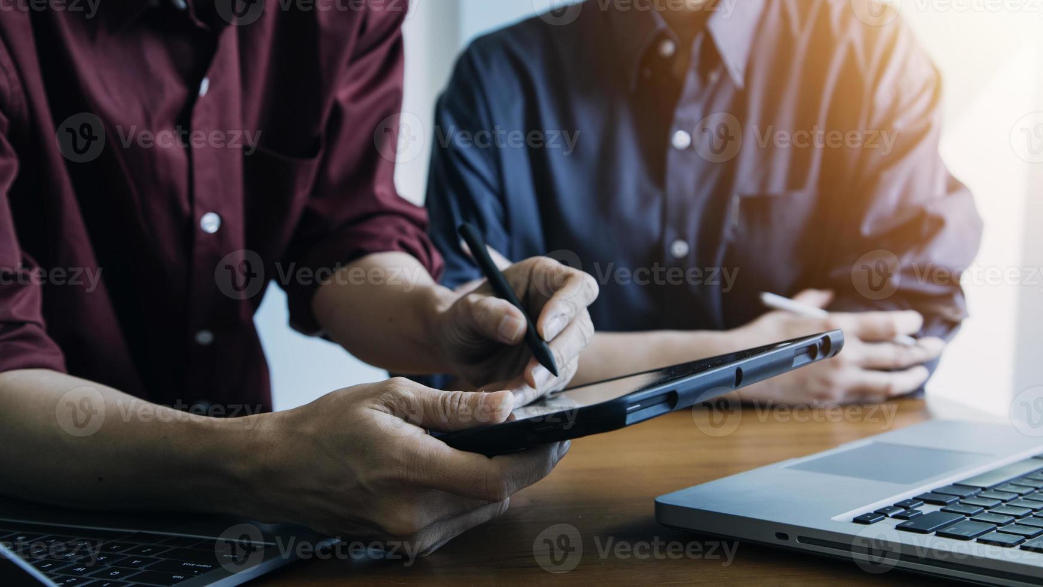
> Nearer to camera: the tablet screen at pixel [629, 384], or the rolled-up sleeve at pixel [359, 171]?
a. the rolled-up sleeve b. the tablet screen
b.
> Ignore everything else; how wide is the black stylus pen at pixel [506, 294]?
9 mm
